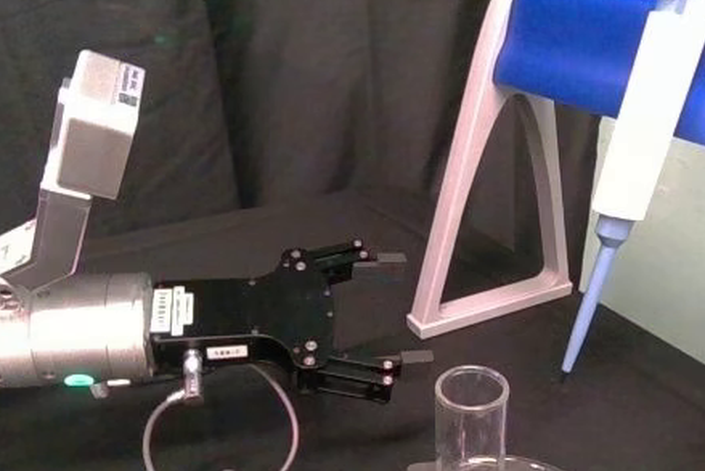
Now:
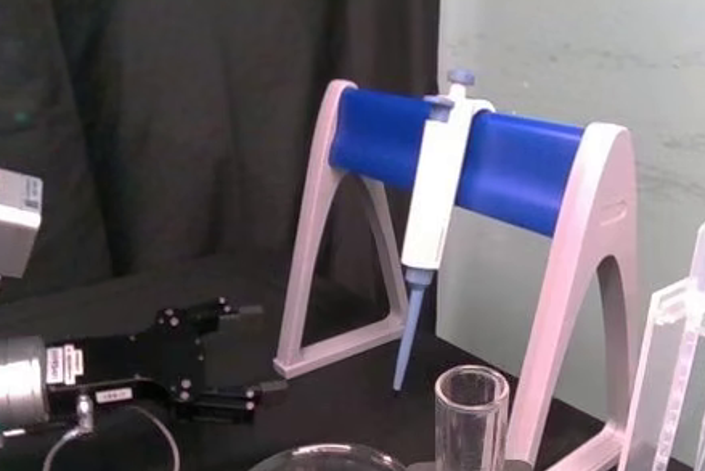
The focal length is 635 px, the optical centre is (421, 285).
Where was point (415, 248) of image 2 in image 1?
[613, 191]
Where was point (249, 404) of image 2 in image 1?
[386, 378]
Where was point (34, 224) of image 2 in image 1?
[128, 129]
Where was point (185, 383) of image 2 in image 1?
[310, 345]
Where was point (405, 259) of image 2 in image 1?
[599, 205]
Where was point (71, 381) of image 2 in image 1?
[179, 332]
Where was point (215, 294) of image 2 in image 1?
[349, 236]
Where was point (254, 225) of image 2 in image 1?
[388, 160]
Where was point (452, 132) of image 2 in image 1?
[686, 29]
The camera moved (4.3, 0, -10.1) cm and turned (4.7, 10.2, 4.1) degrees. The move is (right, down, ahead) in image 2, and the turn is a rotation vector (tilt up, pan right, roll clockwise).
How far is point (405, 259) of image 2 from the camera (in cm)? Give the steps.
Same point in image 1: (599, 205)
Lens distortion: small
Corrected for the turn = (599, 205) rotated by (-4.7, -10.2, -4.1) degrees = (477, 251)
Parallax in x = 477 - 405 = 72 px
Pixels from centre = 477 - 421 = 56 px
Depth = (focal length * move right - pixels from centre * move ahead) / parallax = (635 * 4.3 - 56 * (-10.1)) / 72 = (2730.5 - (-565.6)) / 72 = 3296.1 / 72 = 45.8 cm
